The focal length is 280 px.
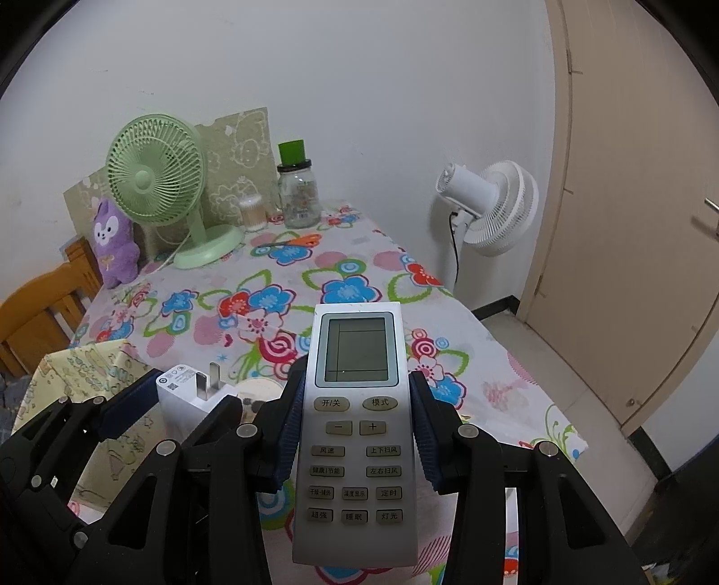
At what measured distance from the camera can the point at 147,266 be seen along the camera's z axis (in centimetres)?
53.1

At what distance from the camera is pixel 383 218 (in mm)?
776

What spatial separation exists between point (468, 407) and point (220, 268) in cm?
45.9

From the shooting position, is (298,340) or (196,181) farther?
(196,181)

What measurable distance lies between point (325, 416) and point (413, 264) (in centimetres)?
34.9

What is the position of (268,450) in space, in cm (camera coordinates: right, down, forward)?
(-2.6, 4.2, 7.1)

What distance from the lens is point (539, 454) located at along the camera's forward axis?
0.060 m

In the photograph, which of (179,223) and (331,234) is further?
(179,223)

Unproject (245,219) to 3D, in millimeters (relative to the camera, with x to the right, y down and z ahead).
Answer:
(-255, -201, 574)

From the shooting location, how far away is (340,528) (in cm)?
7.4

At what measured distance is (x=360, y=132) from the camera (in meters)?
0.603

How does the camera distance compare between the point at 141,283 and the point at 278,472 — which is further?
the point at 141,283

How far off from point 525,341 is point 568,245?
526 millimetres

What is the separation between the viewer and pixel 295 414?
9.3 cm

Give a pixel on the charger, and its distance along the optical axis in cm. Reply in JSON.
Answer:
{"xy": [189, 396], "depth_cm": 11.8}

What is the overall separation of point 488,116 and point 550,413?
2.888 ft

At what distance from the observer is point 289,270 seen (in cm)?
43.1

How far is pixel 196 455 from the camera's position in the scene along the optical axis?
0.217ft

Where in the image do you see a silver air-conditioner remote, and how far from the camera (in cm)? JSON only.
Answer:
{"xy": [355, 428], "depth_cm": 9.7}
